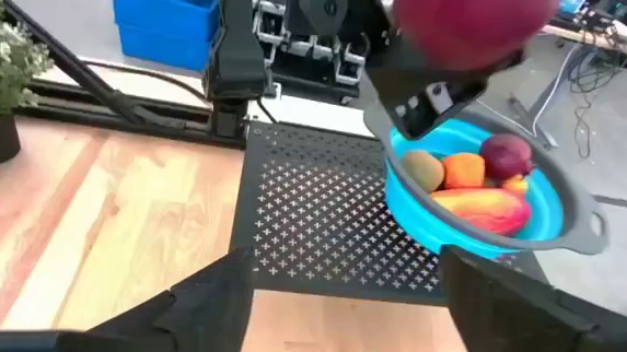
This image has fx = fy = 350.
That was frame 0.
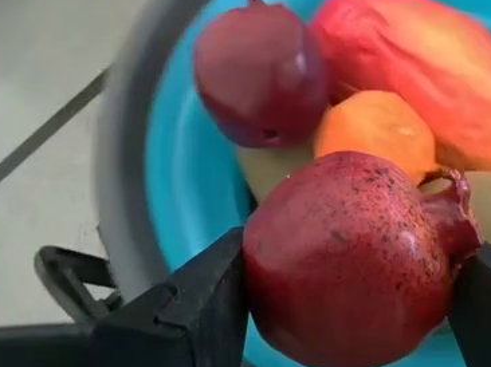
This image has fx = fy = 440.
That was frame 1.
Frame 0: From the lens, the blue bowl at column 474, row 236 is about 27.9 cm away.
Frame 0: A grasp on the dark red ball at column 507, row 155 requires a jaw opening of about 4.9 cm.
